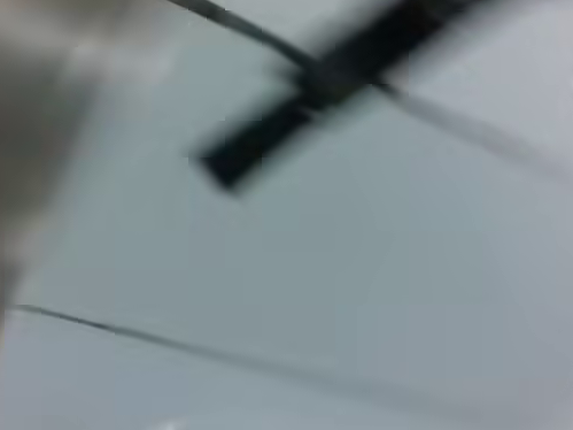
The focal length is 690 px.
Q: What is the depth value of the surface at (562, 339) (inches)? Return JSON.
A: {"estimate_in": 27.6}
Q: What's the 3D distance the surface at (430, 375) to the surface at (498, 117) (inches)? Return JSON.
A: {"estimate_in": 12.3}
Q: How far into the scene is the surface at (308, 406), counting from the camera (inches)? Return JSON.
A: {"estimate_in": 22.0}
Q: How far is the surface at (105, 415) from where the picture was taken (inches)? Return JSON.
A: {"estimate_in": 19.5}
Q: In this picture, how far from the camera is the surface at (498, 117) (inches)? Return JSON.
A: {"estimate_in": 30.5}
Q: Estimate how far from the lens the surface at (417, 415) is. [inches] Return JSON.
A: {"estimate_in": 23.3}
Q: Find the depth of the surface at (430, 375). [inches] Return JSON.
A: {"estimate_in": 24.4}
